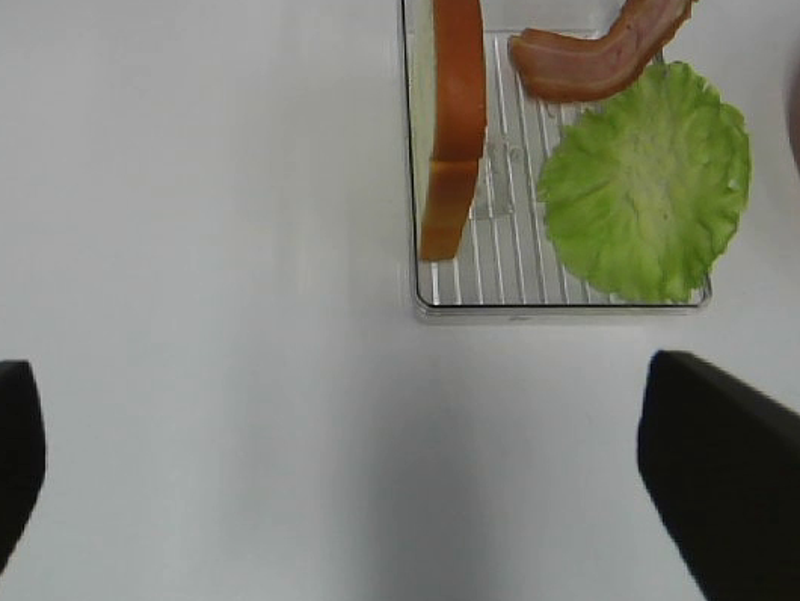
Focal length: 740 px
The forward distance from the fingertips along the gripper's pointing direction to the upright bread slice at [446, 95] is 18 centimetres.
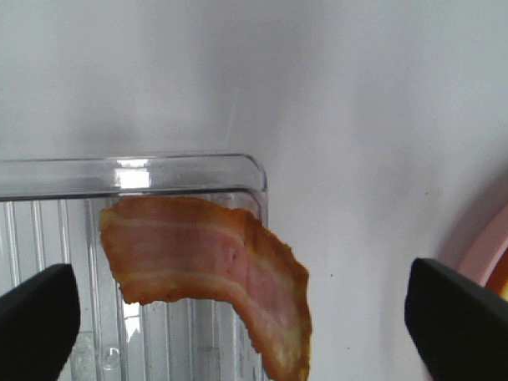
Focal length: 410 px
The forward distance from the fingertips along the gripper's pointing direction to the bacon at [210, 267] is 6 centimetres.
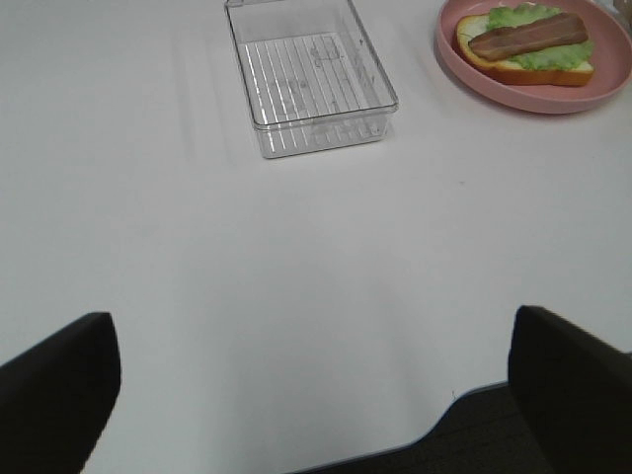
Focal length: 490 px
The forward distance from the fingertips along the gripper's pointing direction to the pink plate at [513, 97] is 39 centimetres.
